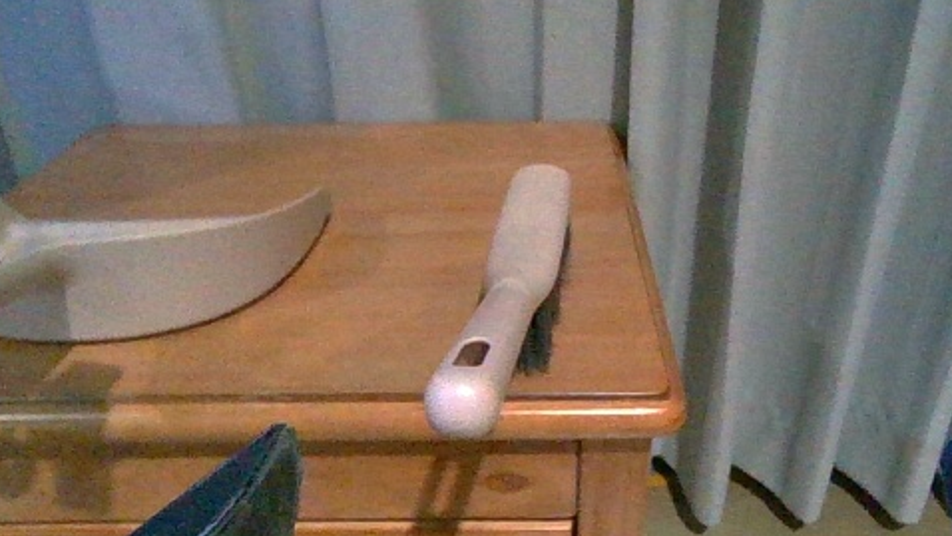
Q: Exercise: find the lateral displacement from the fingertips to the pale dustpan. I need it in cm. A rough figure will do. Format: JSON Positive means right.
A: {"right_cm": -23}
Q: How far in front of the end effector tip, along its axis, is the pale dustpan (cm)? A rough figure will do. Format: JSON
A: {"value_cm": 29}
